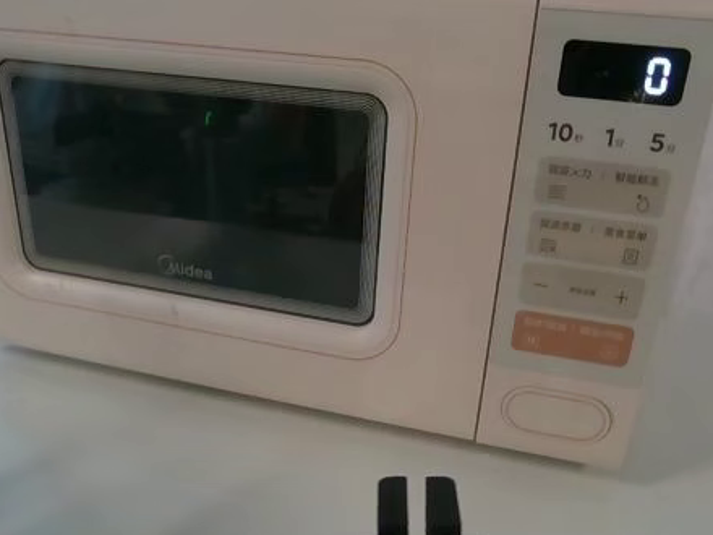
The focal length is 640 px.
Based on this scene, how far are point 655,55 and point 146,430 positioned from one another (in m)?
0.36

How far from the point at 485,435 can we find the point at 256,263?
0.585ft

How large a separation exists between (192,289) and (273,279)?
2.34 inches

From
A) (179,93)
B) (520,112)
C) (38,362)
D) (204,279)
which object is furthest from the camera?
(38,362)

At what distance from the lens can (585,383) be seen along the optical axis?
1.211ft

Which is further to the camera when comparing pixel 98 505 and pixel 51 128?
pixel 51 128

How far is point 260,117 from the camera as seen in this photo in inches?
14.05

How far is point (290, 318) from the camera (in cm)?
40.2

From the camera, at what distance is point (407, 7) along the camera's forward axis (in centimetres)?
31.5

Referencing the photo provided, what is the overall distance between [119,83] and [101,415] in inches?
8.34

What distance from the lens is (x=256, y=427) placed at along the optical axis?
42.0 centimetres

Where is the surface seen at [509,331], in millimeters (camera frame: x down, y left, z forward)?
(37, -89, 367)

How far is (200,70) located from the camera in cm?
35.2

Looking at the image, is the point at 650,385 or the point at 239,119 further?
the point at 650,385

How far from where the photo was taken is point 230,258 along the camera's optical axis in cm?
40.0

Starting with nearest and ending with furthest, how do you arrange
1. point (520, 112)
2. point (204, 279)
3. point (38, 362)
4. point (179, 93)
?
1. point (520, 112)
2. point (179, 93)
3. point (204, 279)
4. point (38, 362)

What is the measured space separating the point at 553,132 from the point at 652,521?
0.23 m

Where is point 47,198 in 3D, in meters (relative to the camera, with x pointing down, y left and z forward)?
(-0.044, 0.199, 0.419)

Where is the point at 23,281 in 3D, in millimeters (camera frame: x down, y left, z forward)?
(10, 229, 448)

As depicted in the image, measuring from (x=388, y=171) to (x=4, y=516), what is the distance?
275mm

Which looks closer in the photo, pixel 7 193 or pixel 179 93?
pixel 179 93

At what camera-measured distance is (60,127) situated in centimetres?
39.4

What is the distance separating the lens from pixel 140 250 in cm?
41.6
